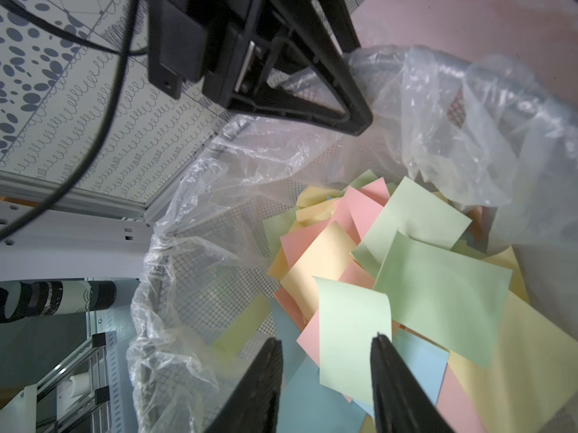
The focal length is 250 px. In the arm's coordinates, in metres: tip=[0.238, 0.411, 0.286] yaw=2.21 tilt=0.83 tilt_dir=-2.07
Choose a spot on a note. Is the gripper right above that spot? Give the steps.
Note: at (355, 316)
Where the gripper would land: (366, 325)
Offset right in the image ~ -0.006 m
Offset up in the image ~ 0.005 m
Image right, in the arm's axes = (cos(yaw), sin(yaw)) = (cos(2.21), sin(2.21)) = (-0.597, 0.803)
Image up, in the arm's axes = (-sin(yaw), cos(yaw)) = (-0.803, -0.597)
Move = offset right * image right + offset up * image up = -0.006 * (-0.597, 0.803) + 0.005 * (-0.803, -0.597) = (0.000, -0.008) m
New position = tip + move = (0.238, 0.411) + (0.000, -0.008) = (0.238, 0.403) m
Distance to move = sqrt(0.000**2 + (-0.008)**2) = 0.008 m
Lined up (within 0.02 m)? 0.008 < 0.02, so yes
